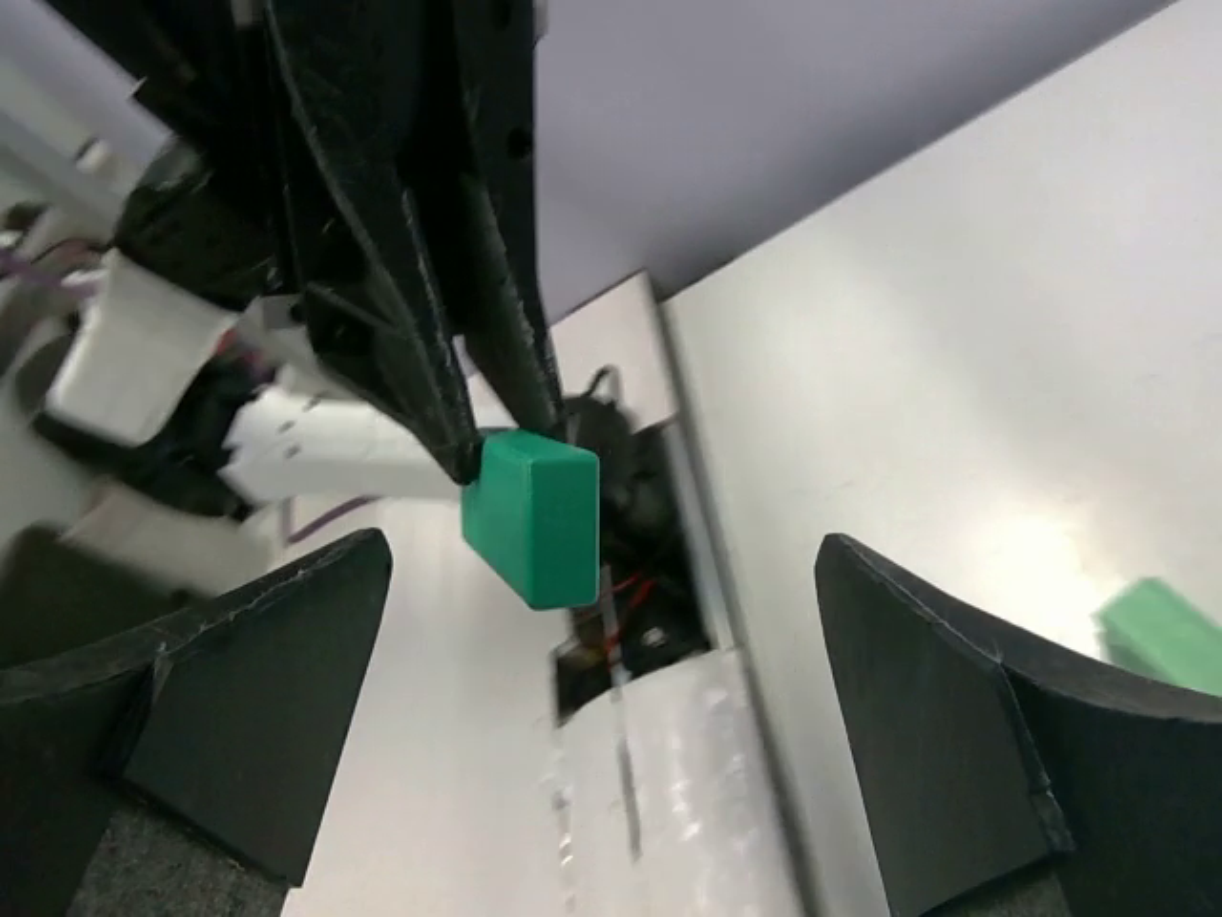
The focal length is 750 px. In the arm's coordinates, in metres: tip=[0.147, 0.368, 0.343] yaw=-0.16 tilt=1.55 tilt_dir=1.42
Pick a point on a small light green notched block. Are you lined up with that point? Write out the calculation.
Small light green notched block: at (531, 501)
Going straight down, the gripper lands at: (598, 549)
Offset right in the picture ≈ -0.003 m
Offset up in the picture ≈ 0.002 m
Picture right, in the arm's axes = (cos(yaw), sin(yaw)) = (cos(-0.16), sin(-0.16)) = (0.987, -0.159)
Picture up, in the arm's axes = (-sin(yaw), cos(yaw)) = (0.159, 0.987)
Move = offset right · picture right + offset up · picture up = -0.003 · (0.987, -0.159) + 0.002 · (0.159, 0.987) = (-0.003, 0.002) m
New position = tip + move = (0.147, 0.368) + (-0.003, 0.002) = (0.144, 0.370) m
Distance to move = √((-0.003)² + 0.002²) = 0.004 m
Lined up (within 0.02 m)? 0.004 < 0.02, so yes
